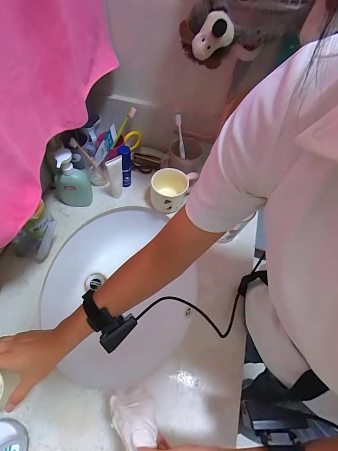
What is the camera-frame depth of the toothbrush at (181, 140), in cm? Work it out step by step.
Opposite edges: (177, 114), (182, 159)
Real size across the view ≈ 12.3 cm
Size in pixels = √((182 − 177)² + (159 − 114)²) = 45 px
Focal length ≈ 240 px
Distance = focal length × real size ÷ size in pixels = 240 × 12.3 ÷ 45 = 65.6 cm
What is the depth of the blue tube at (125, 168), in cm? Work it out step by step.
Opposite edges: (122, 144), (129, 186)
Real size across the view ≈ 11.5 cm
Size in pixels = √((129 − 122)² + (186 − 144)²) = 43 px
Distance = focal length × real size ÷ size in pixels = 240 × 11.5 ÷ 43 = 64.2 cm
